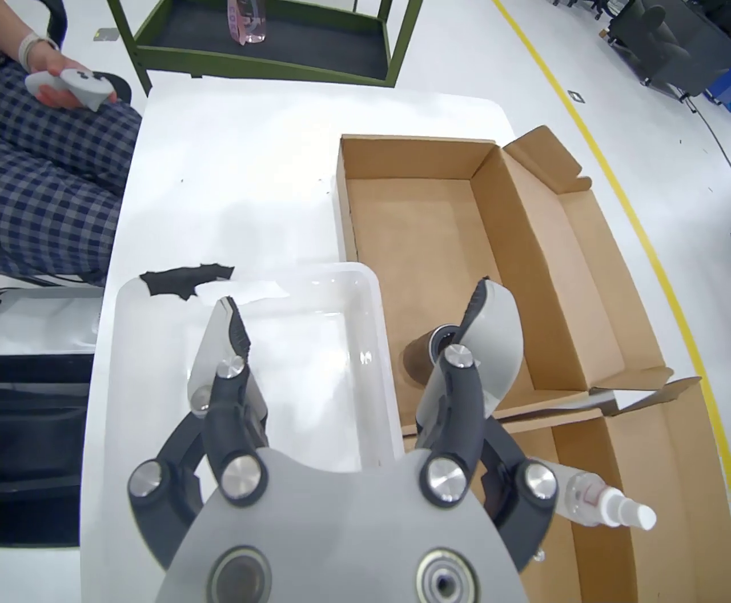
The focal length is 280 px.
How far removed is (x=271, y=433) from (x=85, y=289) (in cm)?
51.6

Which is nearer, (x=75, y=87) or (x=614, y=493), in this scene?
(x=614, y=493)

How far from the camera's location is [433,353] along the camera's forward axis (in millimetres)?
238

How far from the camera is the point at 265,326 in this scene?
0.963ft

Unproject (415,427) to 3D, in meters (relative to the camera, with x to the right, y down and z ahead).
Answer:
(0.049, 0.113, 0.221)

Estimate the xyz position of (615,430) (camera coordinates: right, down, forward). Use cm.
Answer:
(25.5, 13.7, 24.5)

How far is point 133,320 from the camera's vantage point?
0.683ft

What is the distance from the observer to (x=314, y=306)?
0.301m

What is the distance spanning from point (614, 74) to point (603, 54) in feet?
1.088

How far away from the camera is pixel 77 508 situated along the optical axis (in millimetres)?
446

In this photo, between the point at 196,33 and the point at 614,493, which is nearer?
the point at 614,493

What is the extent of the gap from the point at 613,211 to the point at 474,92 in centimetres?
105.0

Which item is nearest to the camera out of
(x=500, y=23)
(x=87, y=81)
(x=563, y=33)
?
(x=87, y=81)

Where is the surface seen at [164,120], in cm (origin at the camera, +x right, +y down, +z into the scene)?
(-26.9, -24.0, 36.8)

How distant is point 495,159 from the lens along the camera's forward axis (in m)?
0.353

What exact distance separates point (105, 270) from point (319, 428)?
1.374ft

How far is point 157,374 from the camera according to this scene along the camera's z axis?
24.8 centimetres

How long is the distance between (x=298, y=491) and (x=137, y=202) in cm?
39.6

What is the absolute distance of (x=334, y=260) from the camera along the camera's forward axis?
333 mm

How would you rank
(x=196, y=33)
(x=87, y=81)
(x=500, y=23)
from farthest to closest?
1. (x=500, y=23)
2. (x=196, y=33)
3. (x=87, y=81)

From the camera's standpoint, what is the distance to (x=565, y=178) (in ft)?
1.384

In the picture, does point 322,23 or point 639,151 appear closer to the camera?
point 322,23

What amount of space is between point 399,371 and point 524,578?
244 mm
